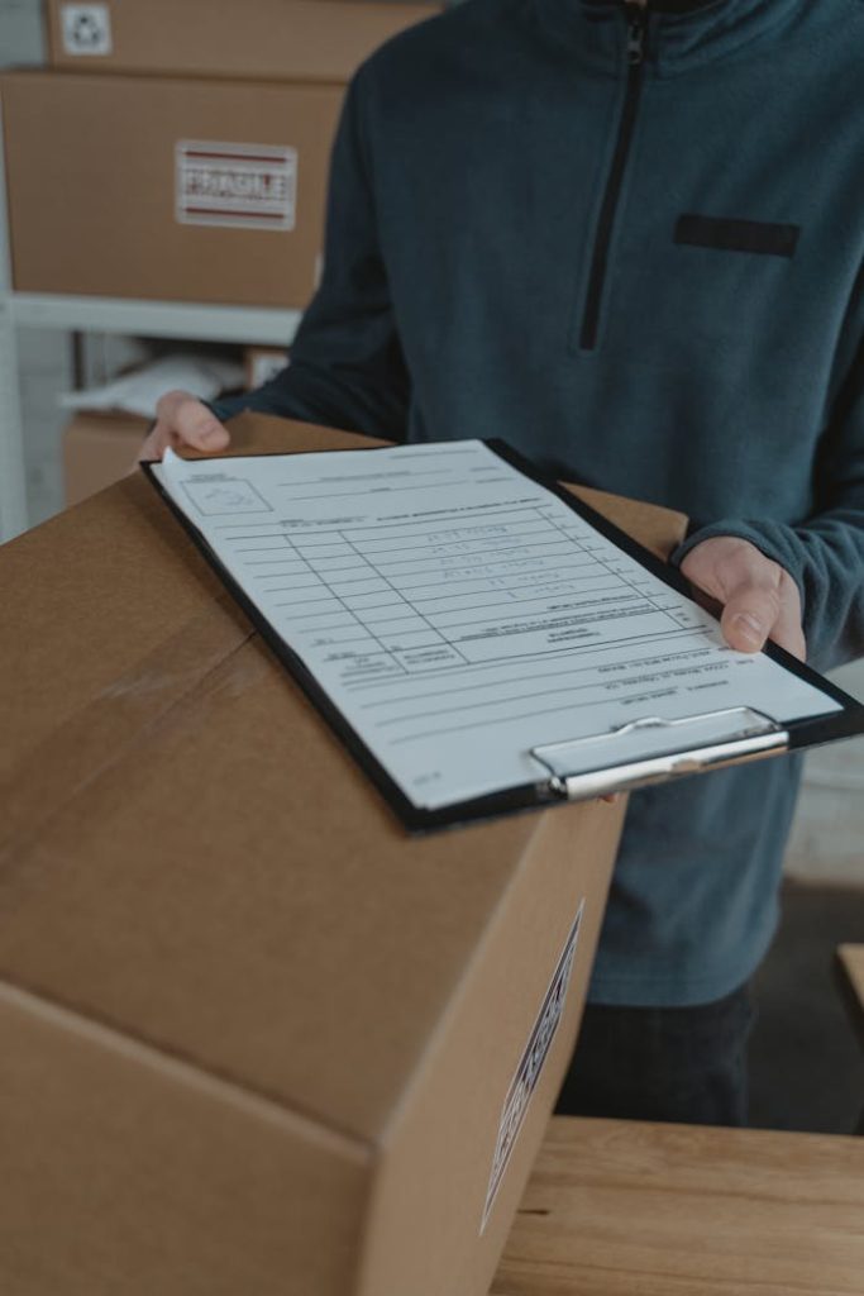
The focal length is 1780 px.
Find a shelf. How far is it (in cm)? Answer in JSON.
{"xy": [154, 319], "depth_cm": 181.0}
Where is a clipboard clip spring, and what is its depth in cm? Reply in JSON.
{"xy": [653, 753], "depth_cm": 74.3}
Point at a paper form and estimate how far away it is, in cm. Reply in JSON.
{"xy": [464, 611], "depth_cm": 81.6}
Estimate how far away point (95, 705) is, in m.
0.756
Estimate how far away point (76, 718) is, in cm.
74.8
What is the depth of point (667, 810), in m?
1.136
